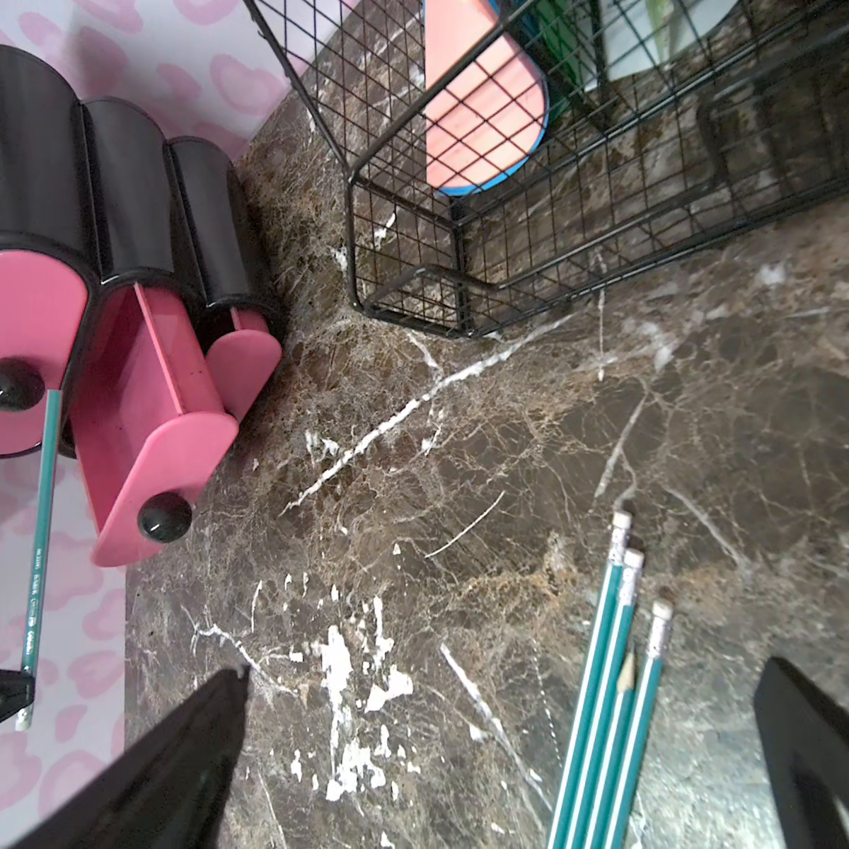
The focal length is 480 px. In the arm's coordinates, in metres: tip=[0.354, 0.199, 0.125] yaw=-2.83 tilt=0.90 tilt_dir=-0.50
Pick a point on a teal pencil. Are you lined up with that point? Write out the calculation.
Teal pencil: pixel (596, 652)
Spot straight below the gripper: (687, 606)
Gap right in the picture ≈ -0.035 m
Gap up in the picture ≈ -0.021 m
Picture right, in the arm's axes = (cos(yaw), sin(yaw)) = (cos(-2.83), sin(-2.83)) = (-0.952, -0.307)
Picture up, in the arm's axes = (-sin(yaw), cos(yaw)) = (0.307, -0.952)
Move = gap right × picture right + gap up × picture up = -0.035 × (-0.952, -0.307) + (-0.021) × (0.307, -0.952) = (0.027, 0.031) m
New position = tip + move = (0.354, 0.199) + (0.027, 0.031) = (0.381, 0.230) m
Distance to move = √(0.027² + 0.031²) = 0.041 m
Lined up (within 0.02 m)? 0.041 ≥ 0.02, so no
